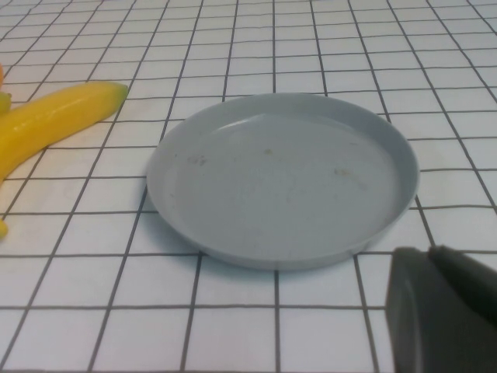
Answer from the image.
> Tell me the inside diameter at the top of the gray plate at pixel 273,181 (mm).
Approx. 182 millimeters
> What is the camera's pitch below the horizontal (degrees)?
Approx. 40°
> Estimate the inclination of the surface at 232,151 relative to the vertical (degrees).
Approx. 89°
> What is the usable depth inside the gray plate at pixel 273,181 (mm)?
Approx. 16 millimeters
